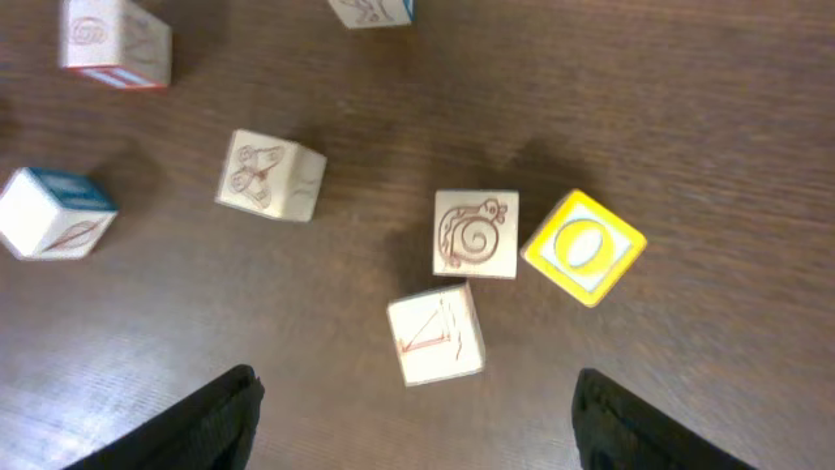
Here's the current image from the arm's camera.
After the wrist spins the camera 360 degrees about its viewing axis, where does the yellow block @ (583, 248) appear, right or left?
right
Tap the plain-looking pale block @ (56, 209) on its right side, camera view. Does the plain-looking pale block @ (56, 209) end up closer or farther, relative to the yellow block @ (583, 248)?
farther
Answer false or true: in the wrist camera view, the gripper is to the right of the plain-looking pale block @ (56, 209).
true
